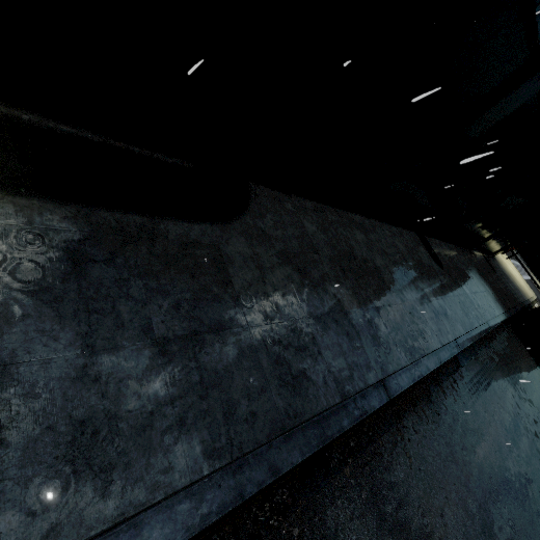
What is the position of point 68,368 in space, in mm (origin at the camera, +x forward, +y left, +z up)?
(2693, 1594, -770)

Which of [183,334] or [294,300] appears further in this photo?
[294,300]

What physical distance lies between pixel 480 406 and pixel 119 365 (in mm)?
9431

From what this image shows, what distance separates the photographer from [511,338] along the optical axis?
16.2 meters

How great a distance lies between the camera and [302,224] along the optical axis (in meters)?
6.75

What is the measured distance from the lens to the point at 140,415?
2.87 metres

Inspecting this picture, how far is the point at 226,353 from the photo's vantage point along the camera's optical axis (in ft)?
12.5

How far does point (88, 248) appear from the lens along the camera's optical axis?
3.32 meters

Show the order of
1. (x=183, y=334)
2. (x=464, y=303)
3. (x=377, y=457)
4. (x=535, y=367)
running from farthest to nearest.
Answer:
(x=535, y=367), (x=464, y=303), (x=377, y=457), (x=183, y=334)

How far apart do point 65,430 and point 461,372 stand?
31.8 feet

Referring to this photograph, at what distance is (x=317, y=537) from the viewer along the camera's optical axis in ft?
12.2

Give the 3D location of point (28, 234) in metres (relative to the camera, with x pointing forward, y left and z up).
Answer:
(3.01, 2.16, 0.33)

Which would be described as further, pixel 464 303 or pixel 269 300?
pixel 464 303

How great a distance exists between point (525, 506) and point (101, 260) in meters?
10.1

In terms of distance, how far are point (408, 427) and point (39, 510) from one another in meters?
5.63

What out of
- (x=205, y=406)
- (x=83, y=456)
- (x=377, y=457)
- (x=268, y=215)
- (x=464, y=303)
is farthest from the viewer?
(x=464, y=303)

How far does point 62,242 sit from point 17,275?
0.52m

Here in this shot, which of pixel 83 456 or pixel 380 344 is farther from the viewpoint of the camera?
pixel 380 344

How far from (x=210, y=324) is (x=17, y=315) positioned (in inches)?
70.5

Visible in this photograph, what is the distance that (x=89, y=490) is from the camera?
2.41 m

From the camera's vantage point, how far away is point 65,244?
3.19m

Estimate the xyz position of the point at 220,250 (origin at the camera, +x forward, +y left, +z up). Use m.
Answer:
(4.64, 0.68, 0.27)

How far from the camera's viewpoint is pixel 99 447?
2.57 metres
